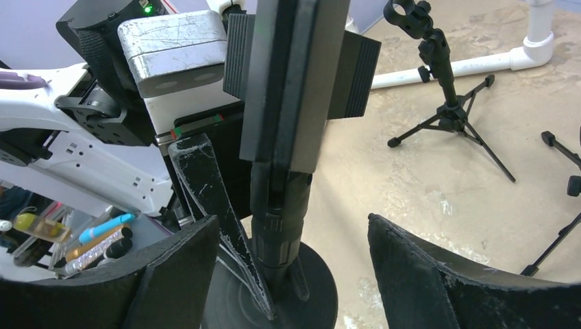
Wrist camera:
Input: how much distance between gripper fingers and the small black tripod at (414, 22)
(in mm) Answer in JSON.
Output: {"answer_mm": 292}
